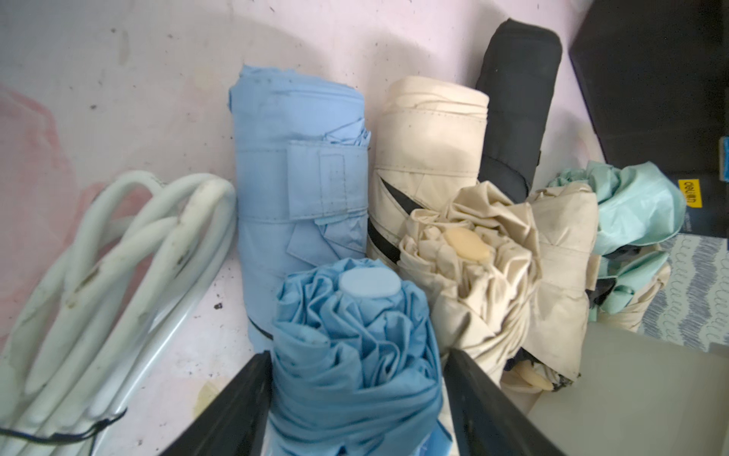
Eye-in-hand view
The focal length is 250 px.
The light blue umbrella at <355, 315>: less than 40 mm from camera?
no
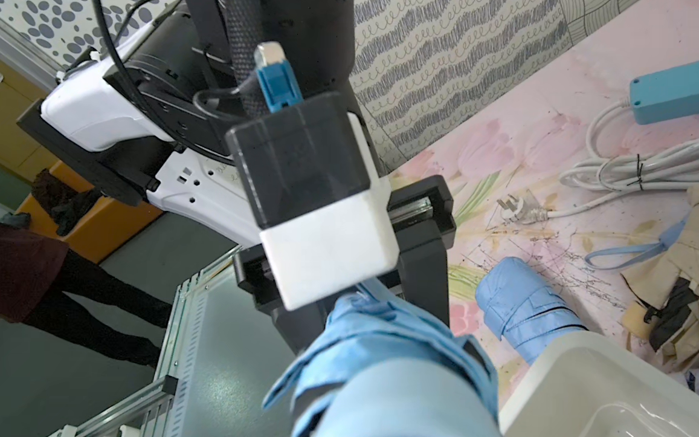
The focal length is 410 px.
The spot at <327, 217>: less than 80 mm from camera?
no
